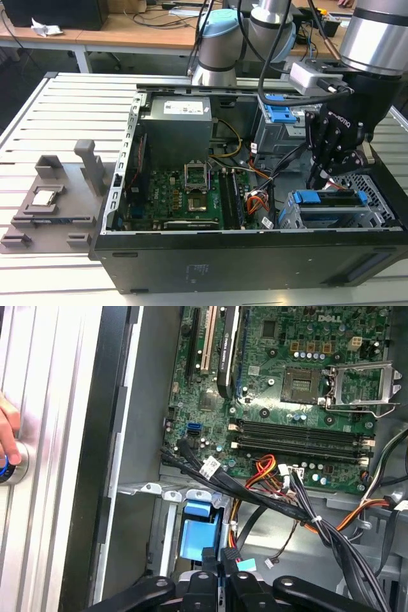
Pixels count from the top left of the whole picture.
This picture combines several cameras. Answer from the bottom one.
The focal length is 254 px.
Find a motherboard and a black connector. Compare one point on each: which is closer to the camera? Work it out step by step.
Motherboard: pixel (287, 382), depth: about 30.3 cm
Black connector: pixel (185, 450), depth: about 26.3 cm
Depths: 26.3 < 30.3
Closer: black connector
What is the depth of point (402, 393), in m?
0.25
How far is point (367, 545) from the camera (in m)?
0.25
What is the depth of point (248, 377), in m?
0.31
